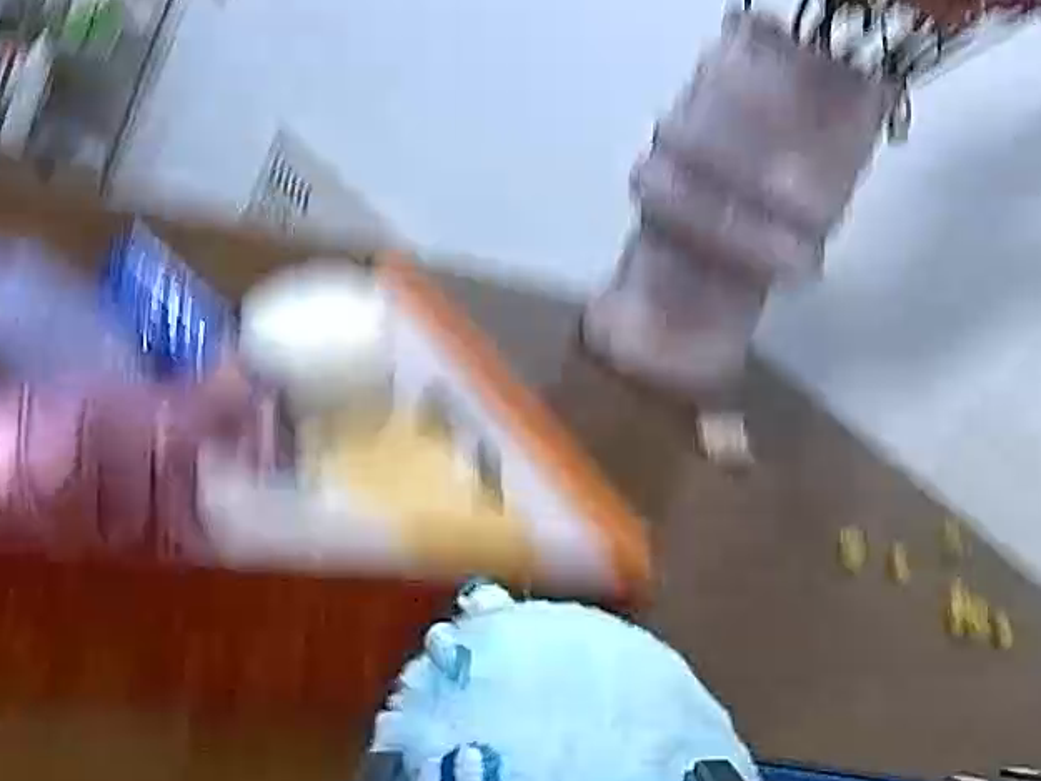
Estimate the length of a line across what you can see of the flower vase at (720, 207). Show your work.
Real size ≈ 12.8 cm
Endpoints: (639, 166), (820, 257)
Size in the image = sqrt((820 - 639)^2 + (257 - 166)^2) = 203 px
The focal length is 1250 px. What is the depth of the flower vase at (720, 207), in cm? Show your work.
Depth = focal length * real size / size in the image = 1250 * 12.8 / 203 = 78.8 cm
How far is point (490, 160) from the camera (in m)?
1.32
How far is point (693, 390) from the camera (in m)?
0.80
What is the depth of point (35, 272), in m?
0.42
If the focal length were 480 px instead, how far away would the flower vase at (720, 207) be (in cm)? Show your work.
Depth = focal length * real size / size in the image = 480 * 12.8 / 203 = 30.3 cm
